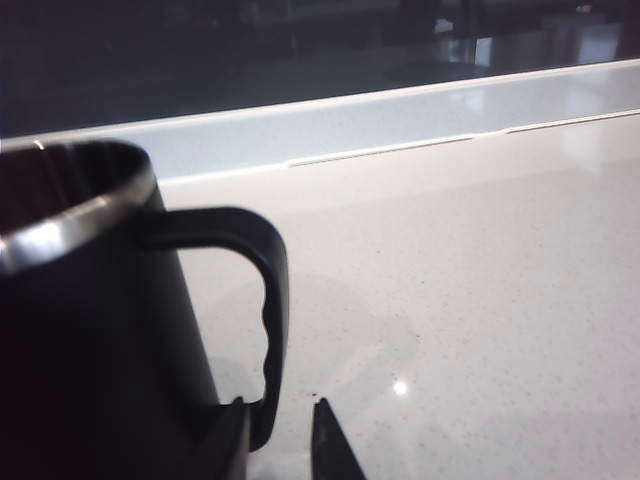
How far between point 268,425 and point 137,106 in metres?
0.370

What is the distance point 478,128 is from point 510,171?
100mm

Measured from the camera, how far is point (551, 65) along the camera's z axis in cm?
49.0

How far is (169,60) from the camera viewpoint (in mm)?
416

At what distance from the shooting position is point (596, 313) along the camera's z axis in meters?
0.224

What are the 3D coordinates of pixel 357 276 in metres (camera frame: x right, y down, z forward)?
(0.019, 0.022, 0.269)

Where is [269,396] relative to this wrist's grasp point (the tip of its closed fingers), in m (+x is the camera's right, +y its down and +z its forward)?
(-0.008, 0.011, 0.042)

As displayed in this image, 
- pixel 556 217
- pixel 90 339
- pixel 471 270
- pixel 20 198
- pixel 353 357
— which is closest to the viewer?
pixel 90 339

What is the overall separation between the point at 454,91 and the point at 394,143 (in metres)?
0.078

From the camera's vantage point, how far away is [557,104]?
1.595 ft

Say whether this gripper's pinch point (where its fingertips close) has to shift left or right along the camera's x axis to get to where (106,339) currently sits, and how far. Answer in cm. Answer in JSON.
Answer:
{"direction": "left", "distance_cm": 4.3}

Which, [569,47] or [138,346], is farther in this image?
[569,47]

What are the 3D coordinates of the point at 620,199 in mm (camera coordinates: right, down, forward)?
(216, -29, 335)

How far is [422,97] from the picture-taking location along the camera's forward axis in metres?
0.455

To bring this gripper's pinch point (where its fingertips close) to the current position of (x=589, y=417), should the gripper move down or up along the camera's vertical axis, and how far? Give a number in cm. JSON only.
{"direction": "down", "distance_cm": 3.0}

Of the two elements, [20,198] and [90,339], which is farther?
[20,198]

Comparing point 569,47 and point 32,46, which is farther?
point 569,47

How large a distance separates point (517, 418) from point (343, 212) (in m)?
0.205

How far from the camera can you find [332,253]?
0.969 feet

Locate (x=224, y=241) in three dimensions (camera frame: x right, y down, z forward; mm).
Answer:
(-24, 1, 109)

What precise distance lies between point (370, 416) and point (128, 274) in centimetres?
11.4

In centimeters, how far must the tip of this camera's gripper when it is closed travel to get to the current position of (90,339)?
4.8

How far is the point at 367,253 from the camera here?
292 millimetres

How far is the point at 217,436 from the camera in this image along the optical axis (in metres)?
0.083

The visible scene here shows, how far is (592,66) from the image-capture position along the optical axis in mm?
493

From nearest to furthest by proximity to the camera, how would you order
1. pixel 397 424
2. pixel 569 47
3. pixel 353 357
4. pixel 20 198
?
1. pixel 20 198
2. pixel 397 424
3. pixel 353 357
4. pixel 569 47

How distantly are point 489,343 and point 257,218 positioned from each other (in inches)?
5.61
